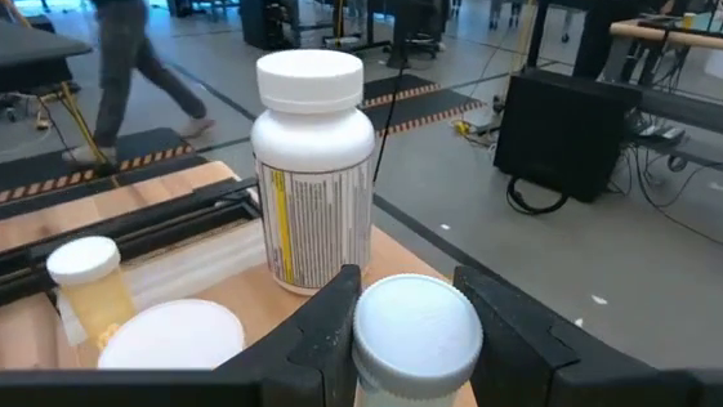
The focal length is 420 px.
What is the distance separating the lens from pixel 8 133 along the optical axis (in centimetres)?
278.5

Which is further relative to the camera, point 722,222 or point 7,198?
point 7,198

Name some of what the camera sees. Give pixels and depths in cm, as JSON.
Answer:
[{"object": "large white bottle", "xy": [308, 169], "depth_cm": 20.8}, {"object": "white cap", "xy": [414, 330], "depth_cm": 8.1}]

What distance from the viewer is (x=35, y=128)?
2.869 metres

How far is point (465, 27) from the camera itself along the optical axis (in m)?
5.223

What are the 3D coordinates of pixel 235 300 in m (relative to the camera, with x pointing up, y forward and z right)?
(-0.058, 0.250, -0.075)

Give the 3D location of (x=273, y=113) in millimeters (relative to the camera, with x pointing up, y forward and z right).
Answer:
(45, 214, -44)

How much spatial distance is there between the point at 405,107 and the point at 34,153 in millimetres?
2455

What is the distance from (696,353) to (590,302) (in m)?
0.351

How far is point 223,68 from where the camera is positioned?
4.001m

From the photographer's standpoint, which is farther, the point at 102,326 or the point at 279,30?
the point at 279,30

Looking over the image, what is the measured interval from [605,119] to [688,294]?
2.721 ft

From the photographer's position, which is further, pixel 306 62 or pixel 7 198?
pixel 7 198

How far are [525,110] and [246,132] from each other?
5.770 ft

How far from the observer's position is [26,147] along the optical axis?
2.630 meters

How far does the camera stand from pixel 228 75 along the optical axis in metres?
3.856

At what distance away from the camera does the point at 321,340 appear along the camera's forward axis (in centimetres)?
6.7

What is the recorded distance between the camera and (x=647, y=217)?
2.035m
